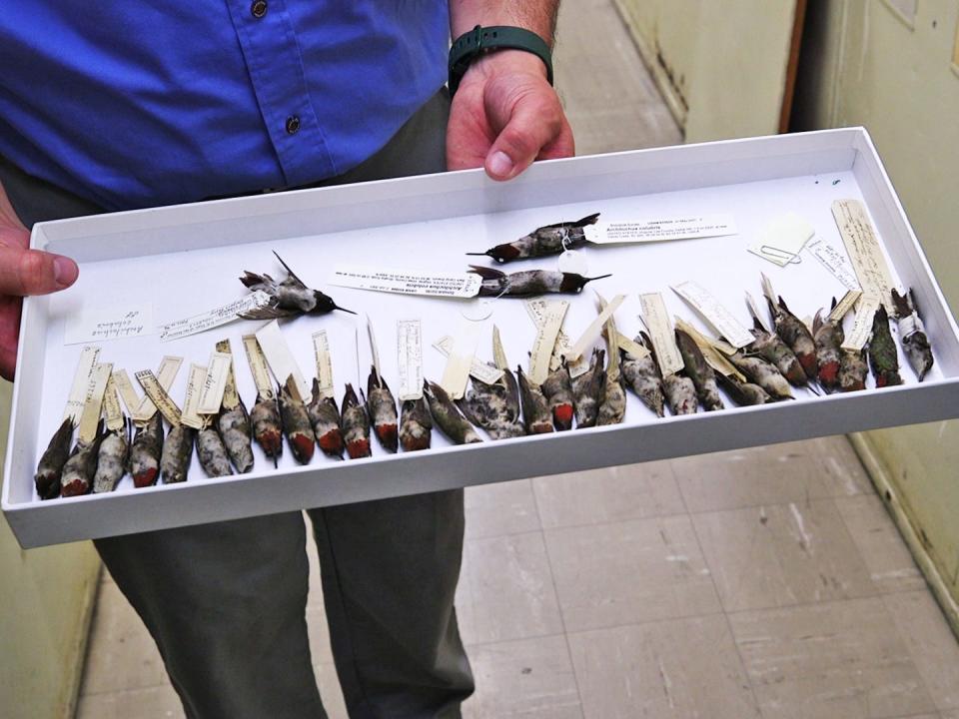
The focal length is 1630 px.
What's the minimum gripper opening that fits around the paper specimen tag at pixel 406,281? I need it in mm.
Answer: 15 mm
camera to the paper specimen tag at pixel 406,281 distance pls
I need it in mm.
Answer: 1078 mm
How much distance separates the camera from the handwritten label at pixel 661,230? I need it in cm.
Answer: 110.3 cm
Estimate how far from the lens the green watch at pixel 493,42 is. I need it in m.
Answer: 1.148 m
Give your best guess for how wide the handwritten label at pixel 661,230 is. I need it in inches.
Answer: 0.5 in
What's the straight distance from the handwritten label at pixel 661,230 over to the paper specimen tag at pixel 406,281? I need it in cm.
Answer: 17.7 cm
